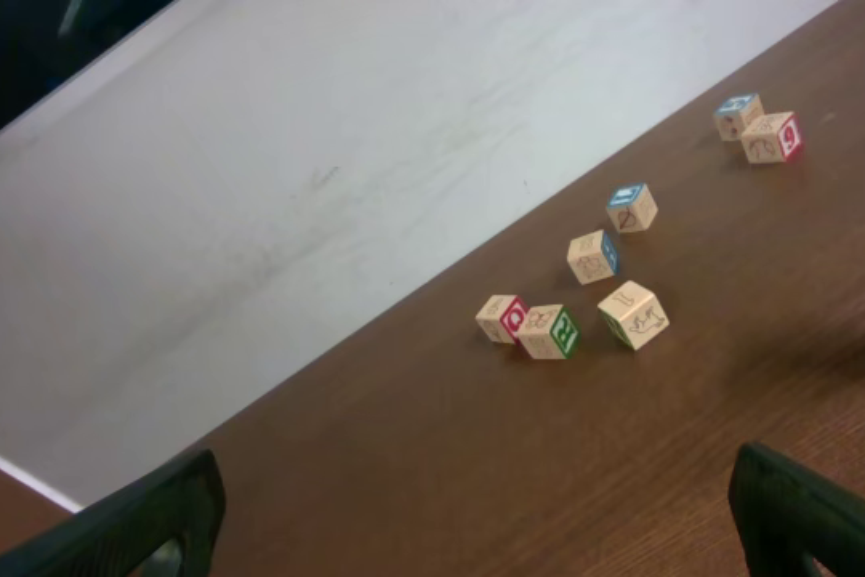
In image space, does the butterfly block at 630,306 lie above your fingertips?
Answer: yes
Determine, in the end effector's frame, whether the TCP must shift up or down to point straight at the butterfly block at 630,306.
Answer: down
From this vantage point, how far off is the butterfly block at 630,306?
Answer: 34.3 cm
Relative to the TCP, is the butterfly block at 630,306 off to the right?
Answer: yes
